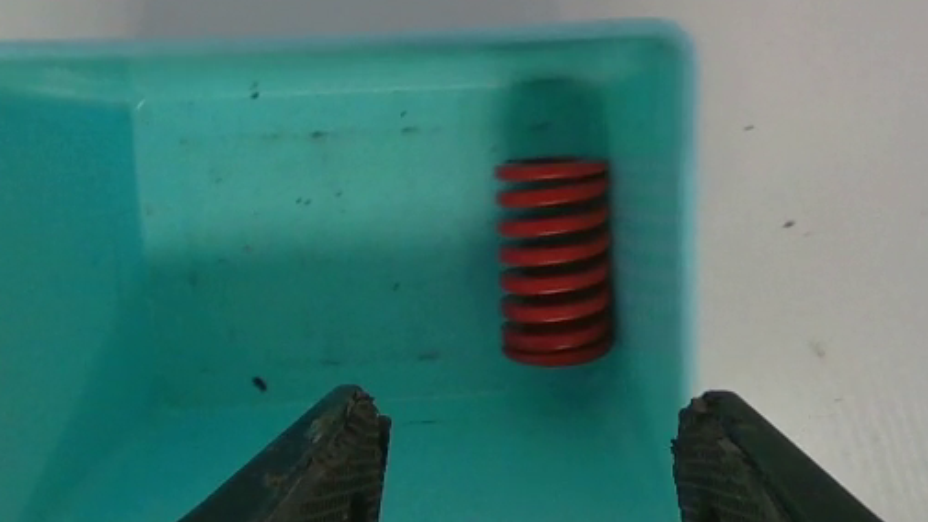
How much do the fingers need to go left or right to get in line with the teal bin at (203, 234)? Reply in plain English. Estimate: 0.089m left.
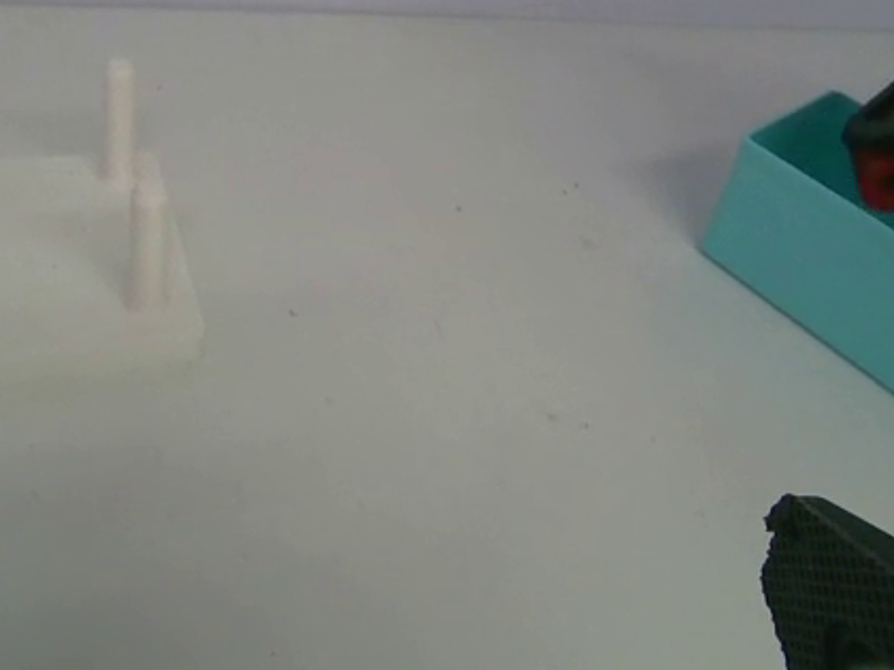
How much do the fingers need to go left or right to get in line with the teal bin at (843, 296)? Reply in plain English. Estimate: 0.224m right.
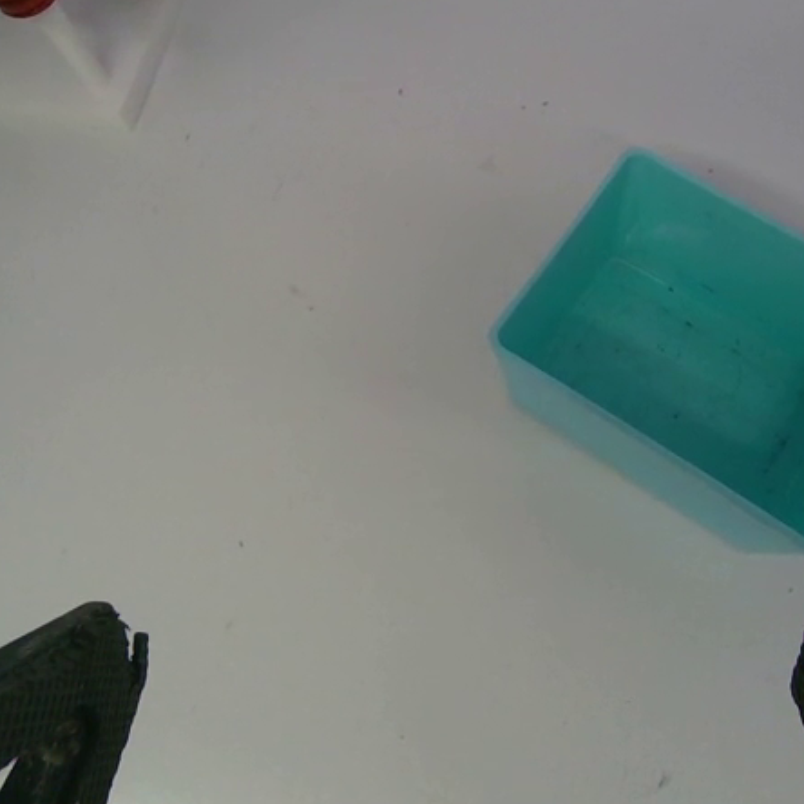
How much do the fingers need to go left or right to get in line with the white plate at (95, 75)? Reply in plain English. Estimate: 0.200m left.
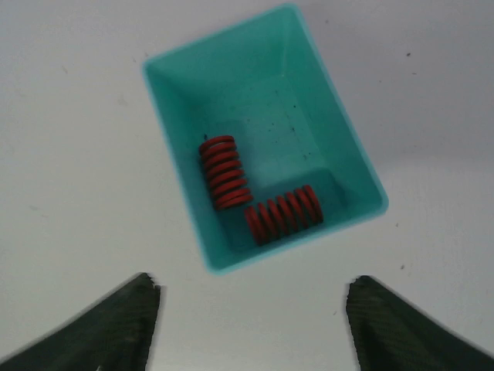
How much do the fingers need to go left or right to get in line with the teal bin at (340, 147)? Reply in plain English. Estimate: 0.060m right.
